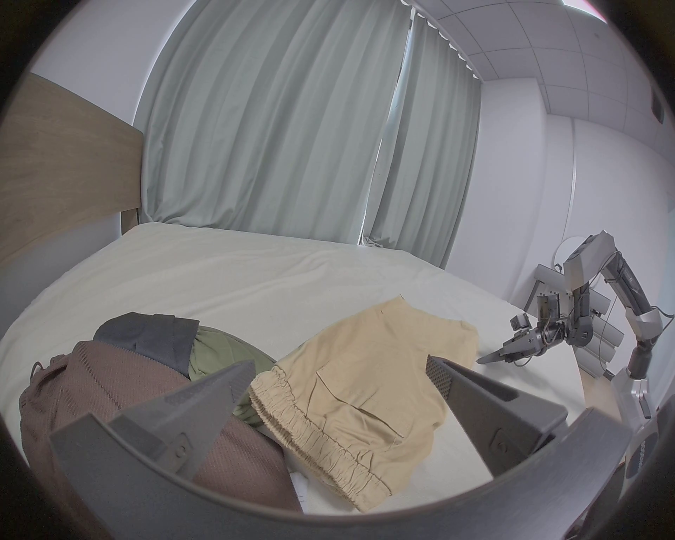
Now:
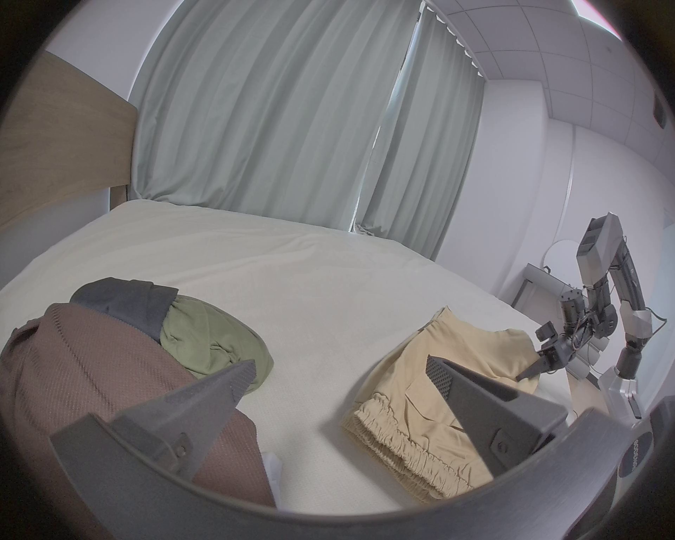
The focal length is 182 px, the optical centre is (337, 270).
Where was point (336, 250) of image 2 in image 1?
[347, 266]
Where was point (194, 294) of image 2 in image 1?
[214, 324]
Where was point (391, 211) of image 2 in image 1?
[398, 221]
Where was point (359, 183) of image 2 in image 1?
[365, 196]
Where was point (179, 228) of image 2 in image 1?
[193, 253]
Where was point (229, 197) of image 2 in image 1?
[238, 217]
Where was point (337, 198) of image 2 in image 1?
[344, 213]
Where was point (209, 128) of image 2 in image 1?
[215, 151]
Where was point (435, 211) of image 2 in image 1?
[442, 218]
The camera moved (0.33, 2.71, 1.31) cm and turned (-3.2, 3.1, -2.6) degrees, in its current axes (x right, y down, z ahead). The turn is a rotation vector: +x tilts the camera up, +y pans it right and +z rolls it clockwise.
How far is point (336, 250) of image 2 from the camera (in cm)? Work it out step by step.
Match in image 1: (347, 266)
Lens distortion: small
Without the rotation = (347, 266) rotated by (3.2, -3.1, 2.6) degrees = (338, 256)
Disparity in y = 256 - 250 = 6 px, too small to triangulate
Depth: about 75.7 cm
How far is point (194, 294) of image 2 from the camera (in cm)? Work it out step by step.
Match in image 1: (214, 324)
Lens distortion: too large to triangulate
Depth: about 24.6 cm
